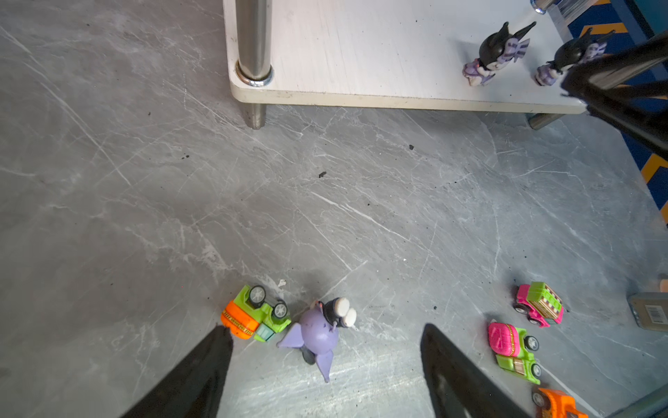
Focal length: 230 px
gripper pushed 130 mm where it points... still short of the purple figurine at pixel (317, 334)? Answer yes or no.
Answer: No.
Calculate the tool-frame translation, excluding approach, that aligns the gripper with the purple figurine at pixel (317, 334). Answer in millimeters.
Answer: Left 5 mm; down 84 mm.
